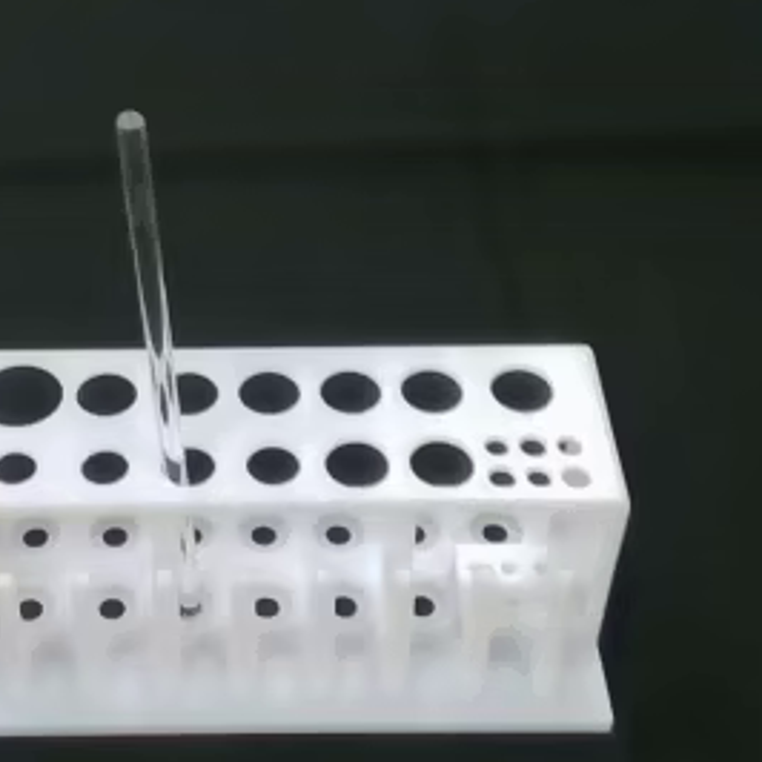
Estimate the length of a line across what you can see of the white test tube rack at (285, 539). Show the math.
Physical span ≈ 13.3 cm
Opposite edges: (281, 349), (286, 733)
Apparent span = sqrt((286 - 281)^2 + (733 - 349)^2) = 384 px
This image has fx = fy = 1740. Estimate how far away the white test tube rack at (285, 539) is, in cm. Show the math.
Distance from the camera = focal length * physical span / apparent span = 1740 * 13.3 / 384 = 60.3 cm
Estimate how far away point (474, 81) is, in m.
0.878
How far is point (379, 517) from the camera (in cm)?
58.0
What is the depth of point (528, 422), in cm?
60.2
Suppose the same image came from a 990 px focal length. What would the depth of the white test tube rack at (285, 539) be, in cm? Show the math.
Distance from the camera = focal length * physical span / apparent span = 990 * 13.3 / 384 = 34.3 cm
